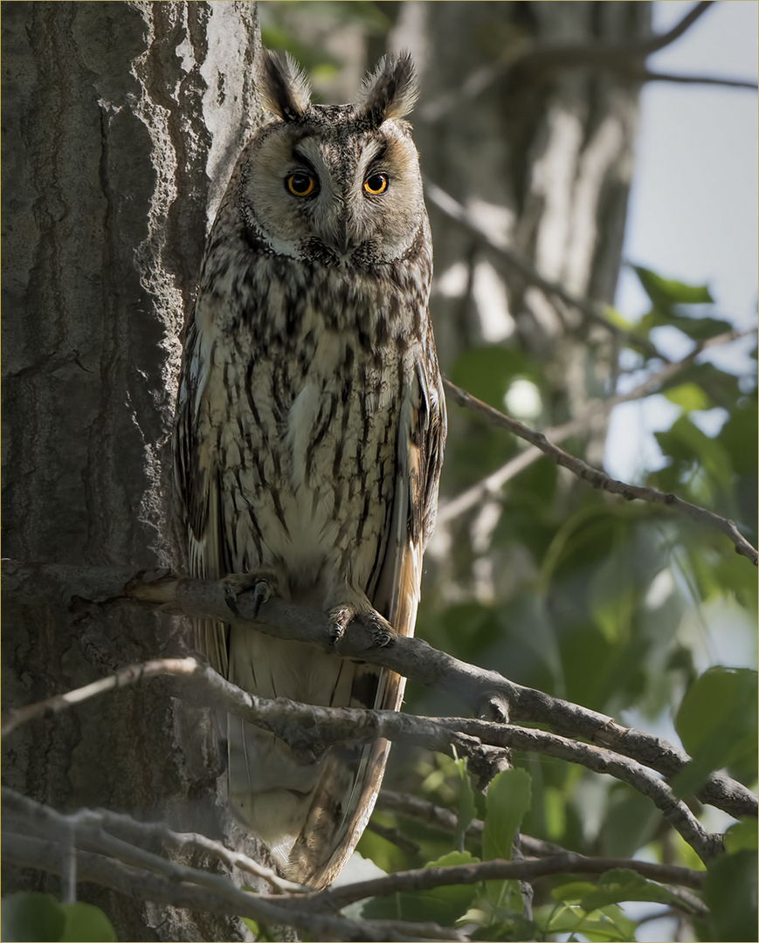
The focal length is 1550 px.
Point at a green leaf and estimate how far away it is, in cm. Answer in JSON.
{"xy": [503, 822], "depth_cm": 58.1}
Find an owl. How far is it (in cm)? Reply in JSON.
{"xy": [316, 436], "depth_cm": 75.6}
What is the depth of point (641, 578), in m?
0.884
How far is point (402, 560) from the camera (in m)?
0.785
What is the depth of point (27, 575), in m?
0.687
